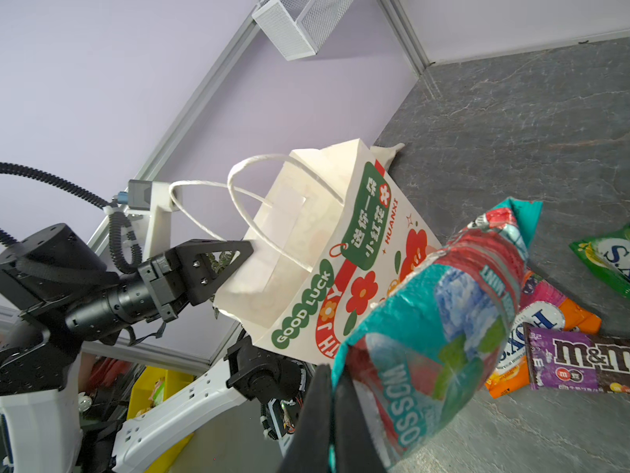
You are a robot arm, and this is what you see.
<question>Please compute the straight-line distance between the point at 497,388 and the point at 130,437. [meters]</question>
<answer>0.525</answer>
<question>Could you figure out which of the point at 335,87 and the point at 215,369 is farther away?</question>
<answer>point at 335,87</answer>
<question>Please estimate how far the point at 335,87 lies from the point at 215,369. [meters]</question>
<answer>0.639</answer>
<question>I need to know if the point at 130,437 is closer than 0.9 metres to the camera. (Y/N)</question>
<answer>Y</answer>
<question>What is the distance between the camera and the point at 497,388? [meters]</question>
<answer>0.293</answer>
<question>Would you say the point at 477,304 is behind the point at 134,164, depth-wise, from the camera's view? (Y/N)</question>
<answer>N</answer>
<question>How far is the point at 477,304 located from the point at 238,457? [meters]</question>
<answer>0.638</answer>
